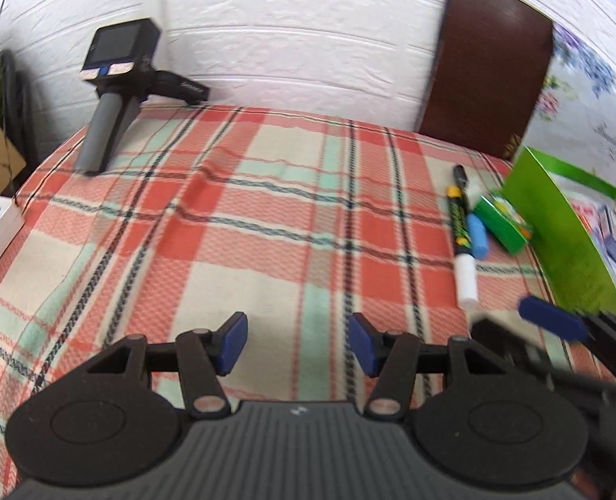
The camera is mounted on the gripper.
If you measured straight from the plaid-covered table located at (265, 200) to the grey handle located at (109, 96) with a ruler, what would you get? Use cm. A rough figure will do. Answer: 22
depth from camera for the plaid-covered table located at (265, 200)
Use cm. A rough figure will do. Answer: 24
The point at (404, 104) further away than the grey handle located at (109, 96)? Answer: Yes
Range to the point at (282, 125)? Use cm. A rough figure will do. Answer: 33
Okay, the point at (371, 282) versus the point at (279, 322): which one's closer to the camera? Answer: point at (279, 322)
